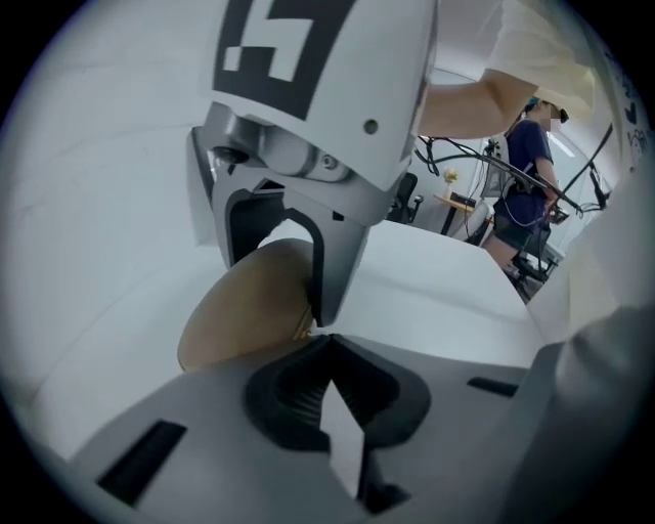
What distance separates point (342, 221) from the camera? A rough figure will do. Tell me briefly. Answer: Looks like 9 centimeters.
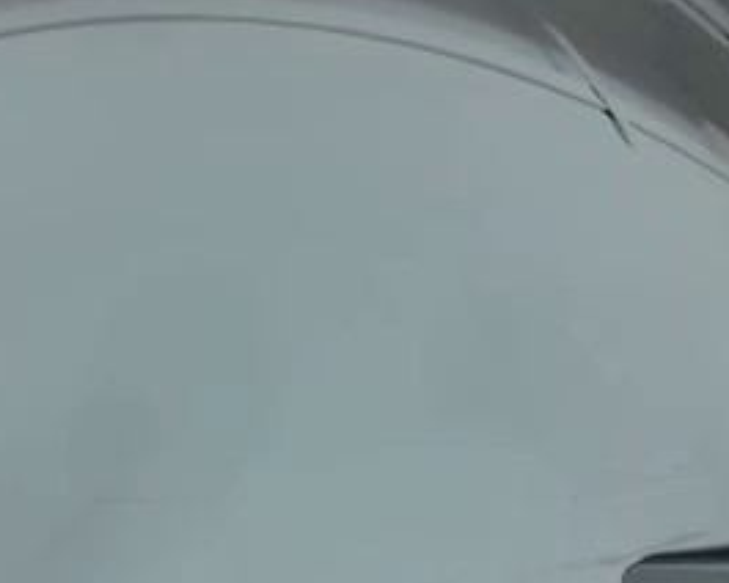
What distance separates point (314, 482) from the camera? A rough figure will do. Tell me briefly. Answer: Looks like 38 centimeters.
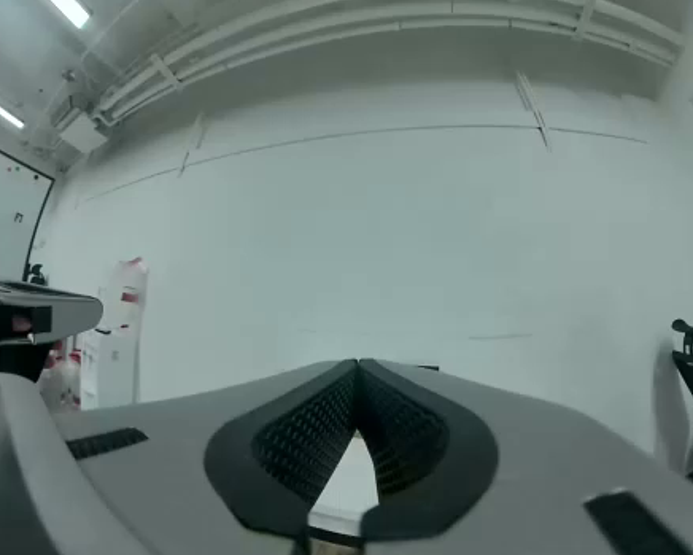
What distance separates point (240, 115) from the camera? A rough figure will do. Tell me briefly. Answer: Looks like 156 centimeters.
